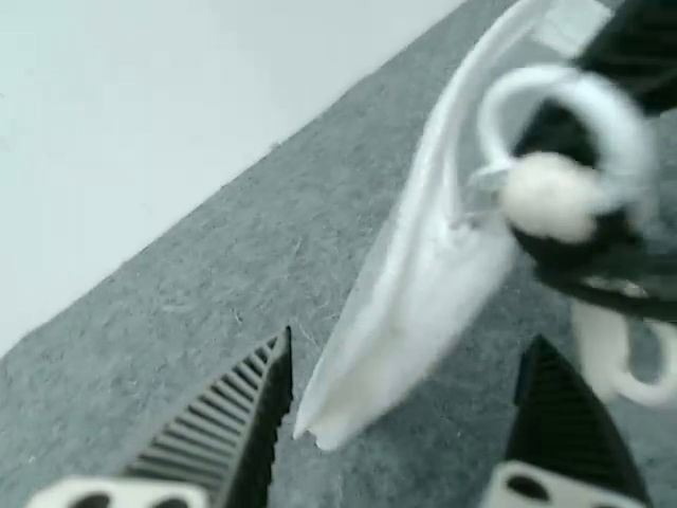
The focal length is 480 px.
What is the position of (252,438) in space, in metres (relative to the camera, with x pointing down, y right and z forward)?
(0.034, -0.016, 0.090)

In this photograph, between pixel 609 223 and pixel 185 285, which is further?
pixel 185 285

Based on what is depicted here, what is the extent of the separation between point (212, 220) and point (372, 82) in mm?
197

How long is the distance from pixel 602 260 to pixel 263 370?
0.071 metres

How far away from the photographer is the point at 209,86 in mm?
435

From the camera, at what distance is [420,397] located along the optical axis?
0.249 metres

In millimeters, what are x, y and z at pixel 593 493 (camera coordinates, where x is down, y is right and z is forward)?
(34, 37, 69)

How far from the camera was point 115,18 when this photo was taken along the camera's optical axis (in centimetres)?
37.7

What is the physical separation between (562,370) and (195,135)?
16.13 inches

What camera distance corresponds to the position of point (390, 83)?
43.2 centimetres

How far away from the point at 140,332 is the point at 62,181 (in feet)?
0.510

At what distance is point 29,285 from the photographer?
42.5 centimetres

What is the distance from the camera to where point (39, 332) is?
42.3cm

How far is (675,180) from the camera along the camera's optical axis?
0.263 metres

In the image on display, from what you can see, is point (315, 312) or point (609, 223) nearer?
point (609, 223)

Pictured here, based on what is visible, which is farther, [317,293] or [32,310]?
[32,310]

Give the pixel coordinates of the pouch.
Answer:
(418, 287)

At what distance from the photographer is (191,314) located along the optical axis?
0.356 meters
